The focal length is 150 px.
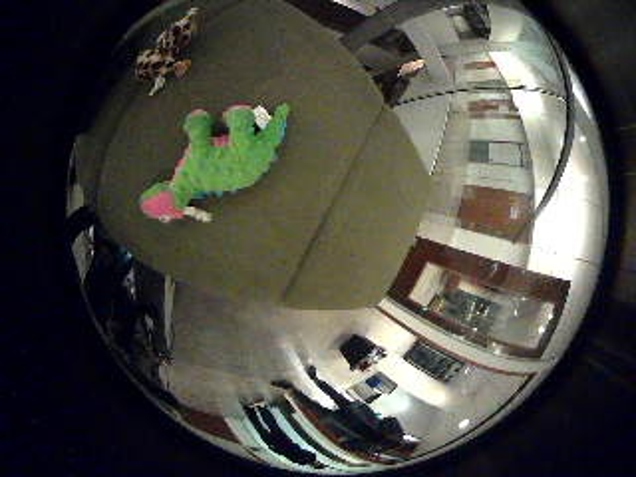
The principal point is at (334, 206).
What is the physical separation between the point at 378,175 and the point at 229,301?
106.1 centimetres

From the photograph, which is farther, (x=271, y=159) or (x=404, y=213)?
(x=404, y=213)

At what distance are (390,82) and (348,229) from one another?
5809mm

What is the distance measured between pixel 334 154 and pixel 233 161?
0.792 ft

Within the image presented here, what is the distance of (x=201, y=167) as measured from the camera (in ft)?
0.489

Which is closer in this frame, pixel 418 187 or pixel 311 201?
pixel 311 201

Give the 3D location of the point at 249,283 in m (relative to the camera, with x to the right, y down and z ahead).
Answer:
(-0.199, 0.182, 0.283)

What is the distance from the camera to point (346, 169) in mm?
393

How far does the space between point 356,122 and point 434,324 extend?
178.2 centimetres

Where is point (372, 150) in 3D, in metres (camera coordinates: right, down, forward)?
(0.111, -0.165, 0.440)

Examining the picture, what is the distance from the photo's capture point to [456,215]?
1.693 meters

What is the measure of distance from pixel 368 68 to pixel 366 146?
5363 mm

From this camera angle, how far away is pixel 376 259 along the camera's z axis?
55.1 centimetres

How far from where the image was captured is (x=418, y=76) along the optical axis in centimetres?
330.3

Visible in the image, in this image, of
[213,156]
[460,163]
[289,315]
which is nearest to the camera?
[213,156]

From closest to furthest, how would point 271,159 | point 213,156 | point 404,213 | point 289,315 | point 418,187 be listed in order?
point 213,156
point 271,159
point 404,213
point 418,187
point 289,315

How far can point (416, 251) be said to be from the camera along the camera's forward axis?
5.146 ft

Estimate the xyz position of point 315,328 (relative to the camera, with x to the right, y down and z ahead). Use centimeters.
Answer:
(-20.0, 115.1, 110.3)

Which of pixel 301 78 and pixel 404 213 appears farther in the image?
pixel 404 213

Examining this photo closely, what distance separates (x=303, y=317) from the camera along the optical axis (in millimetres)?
1014

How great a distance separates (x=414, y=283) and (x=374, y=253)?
51.65 inches

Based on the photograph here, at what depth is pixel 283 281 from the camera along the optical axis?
1.095 feet

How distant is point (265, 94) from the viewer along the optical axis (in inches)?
9.42
